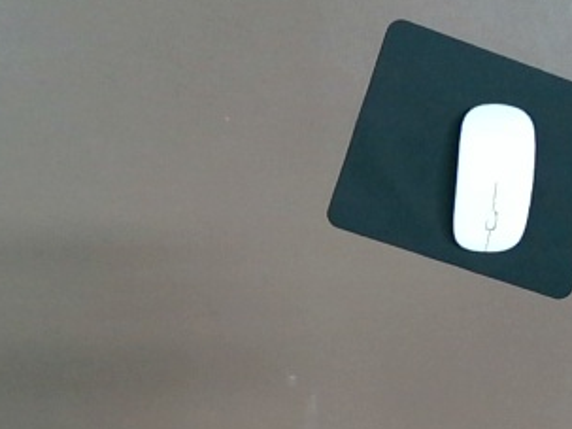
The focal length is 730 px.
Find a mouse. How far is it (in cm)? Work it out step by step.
Pixel: (493, 178)
Endpoints: (489, 253), (500, 104)
Span in pixels = √((500 − 489)² + (253 − 104)²) = 149 px
True span ≈ 11.3 cm
Depth = focal length × true span / span in pixels = 730 × 11.3 / 149 = 55.4 cm
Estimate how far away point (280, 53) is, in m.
0.55
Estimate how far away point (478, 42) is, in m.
0.55
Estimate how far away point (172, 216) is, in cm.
56.5
